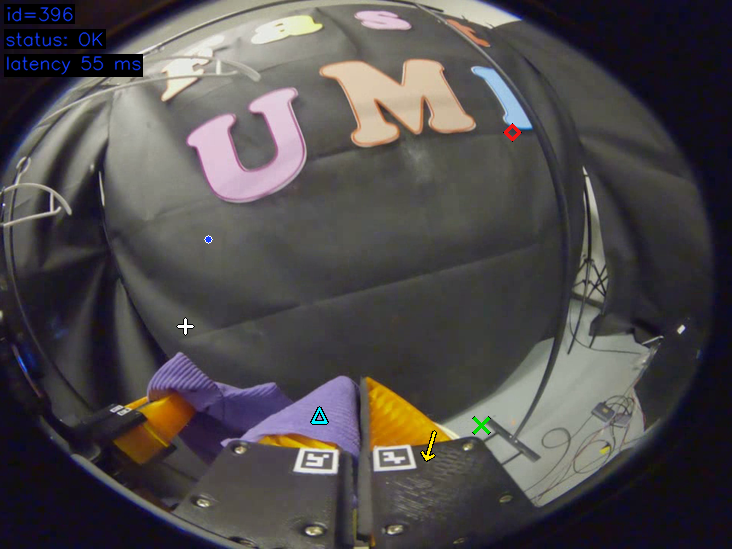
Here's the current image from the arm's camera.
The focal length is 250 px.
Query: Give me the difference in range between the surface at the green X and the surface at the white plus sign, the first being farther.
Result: 373 millimetres
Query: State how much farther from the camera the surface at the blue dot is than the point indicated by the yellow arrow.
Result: 408 millimetres
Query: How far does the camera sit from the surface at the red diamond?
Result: 466 millimetres
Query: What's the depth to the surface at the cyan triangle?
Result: 91 millimetres
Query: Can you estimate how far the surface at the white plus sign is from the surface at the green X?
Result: 1233 millimetres
